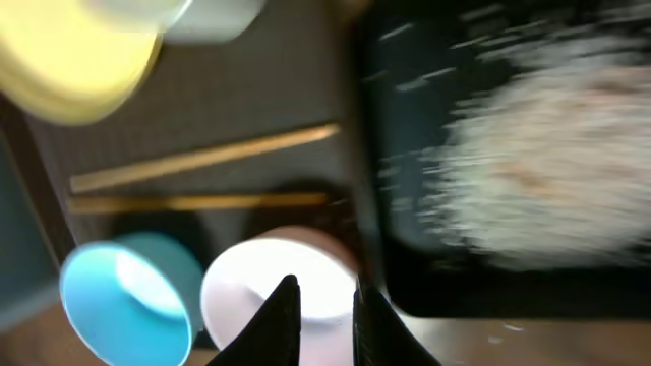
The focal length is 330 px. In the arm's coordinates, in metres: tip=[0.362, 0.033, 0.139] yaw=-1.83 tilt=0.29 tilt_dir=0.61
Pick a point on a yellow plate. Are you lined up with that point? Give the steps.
Yellow plate: pixel (75, 64)
Where the gripper would land: (368, 185)
Error right in the image ≈ -0.232 m
Error up in the image ≈ 0.084 m
Image right, in the arm's axes = (cos(yaw), sin(yaw)) = (cos(-1.83), sin(-1.83)) = (-0.256, -0.967)
Image up, in the arm's axes = (-sin(yaw), cos(yaw)) = (0.967, -0.256)
Move = error right × image right + error up × image up = -0.232 × (-0.256, -0.967) + 0.084 × (0.967, -0.256) = (0.141, 0.203) m
Target = tip + move = (0.362, 0.033) + (0.141, 0.203) = (0.503, 0.236) m
Distance to move = √(0.141² + 0.203²) = 0.247 m
Lined up (within 0.02 m)? 0.247 ≥ 0.02, so no
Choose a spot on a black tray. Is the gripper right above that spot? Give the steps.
Black tray: pixel (437, 279)
Where the gripper would land: (368, 185)
Error right in the image ≈ 0.051 m
Error up in the image ≈ -0.065 m
Image right, in the arm's axes = (cos(yaw), sin(yaw)) = (cos(-1.83), sin(-1.83)) = (-0.256, -0.967)
Image up, in the arm's axes = (-sin(yaw), cos(yaw)) = (0.967, -0.256)
Move = error right × image right + error up × image up = 0.051 × (-0.256, -0.967) + (-0.065) × (0.967, -0.256) = (-0.076, -0.033) m
Target = tip + move = (0.362, 0.033) + (-0.076, -0.033) = (0.286, 0.000) m
Distance to move = √((-0.076)² + (-0.033)²) = 0.083 m
Lined up (within 0.02 m)? 0.083 ≥ 0.02, so no
